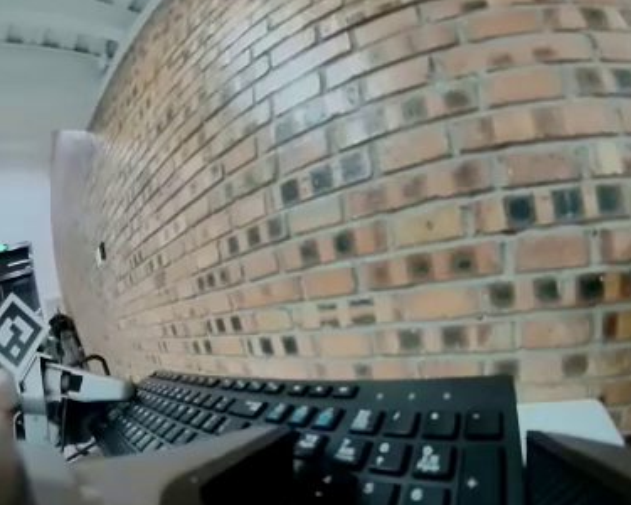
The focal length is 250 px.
Which has the larger distance to the camera, pixel column 487, row 184 or the keyboard at column 416, row 470? Answer: pixel column 487, row 184
What's the distance from my viewpoint to pixel column 266, row 312 in m? Just the number. Answer: 0.570
Pixel column 470, row 238 — depth in m? Just the number. Answer: 0.314
What's the distance from my viewpoint to pixel column 434, row 470 in m? Just the number. Answer: 0.062
Distance of pixel column 613, row 157 from the lens in m? Just the number. Answer: 0.187
Give me the direct distance from pixel column 487, row 184 to the keyboard at column 416, row 470. In m, please. Just the number. Answer: 0.354
Pixel column 359, row 477 — depth in m? Just the number. Answer: 0.073
